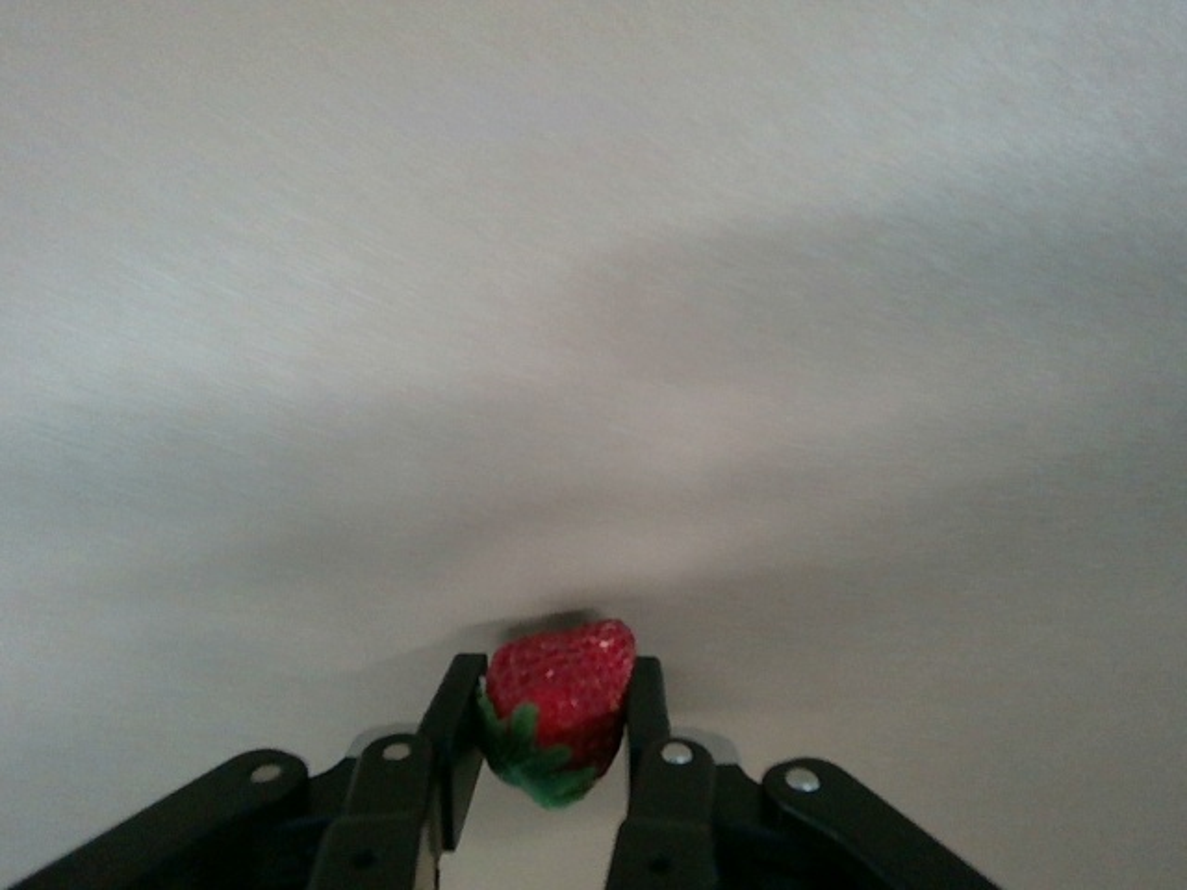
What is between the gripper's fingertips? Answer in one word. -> Strawberry
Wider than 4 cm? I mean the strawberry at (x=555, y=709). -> Nope.
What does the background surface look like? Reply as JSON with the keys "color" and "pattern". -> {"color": "light grey", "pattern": "plain"}
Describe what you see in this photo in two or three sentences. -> Two black gripper fingers reach in from the bottom of the photo and have a red strawberry with green leaves between their tips. Behind them is a plain, pale grey surface with soft shadows. Nothing else is in view.
